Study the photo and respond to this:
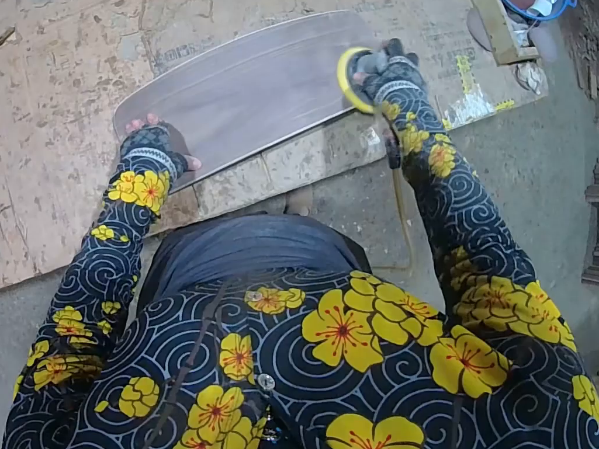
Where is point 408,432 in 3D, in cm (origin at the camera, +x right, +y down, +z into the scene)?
(6.8, 12.3, 18.1)

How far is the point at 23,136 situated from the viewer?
0.489 metres

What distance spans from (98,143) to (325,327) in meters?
0.504

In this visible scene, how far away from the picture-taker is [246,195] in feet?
2.012

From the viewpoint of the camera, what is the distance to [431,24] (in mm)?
675

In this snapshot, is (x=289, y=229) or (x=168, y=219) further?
(x=168, y=219)

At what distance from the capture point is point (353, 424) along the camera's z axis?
0.190m

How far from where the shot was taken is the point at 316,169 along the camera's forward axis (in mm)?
636

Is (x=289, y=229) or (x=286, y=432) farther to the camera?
(x=289, y=229)

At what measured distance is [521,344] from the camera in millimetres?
216

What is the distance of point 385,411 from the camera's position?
196 millimetres

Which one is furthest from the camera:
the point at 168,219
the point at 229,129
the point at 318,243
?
the point at 168,219

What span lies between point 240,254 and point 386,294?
17.6cm

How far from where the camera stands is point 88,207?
21.90 inches

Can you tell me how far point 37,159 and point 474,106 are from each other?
908mm

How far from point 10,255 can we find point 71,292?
0.336 meters

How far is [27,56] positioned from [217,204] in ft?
1.535

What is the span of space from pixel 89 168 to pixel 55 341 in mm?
353

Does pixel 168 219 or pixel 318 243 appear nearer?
pixel 318 243

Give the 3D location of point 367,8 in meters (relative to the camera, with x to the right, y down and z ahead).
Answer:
(0.152, -0.433, 0.630)

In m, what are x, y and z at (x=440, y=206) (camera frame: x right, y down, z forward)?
(0.172, -0.020, 0.413)

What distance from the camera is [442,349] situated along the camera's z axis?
0.733ft

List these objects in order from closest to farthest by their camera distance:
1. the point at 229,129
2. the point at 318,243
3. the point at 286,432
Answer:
the point at 286,432 → the point at 318,243 → the point at 229,129
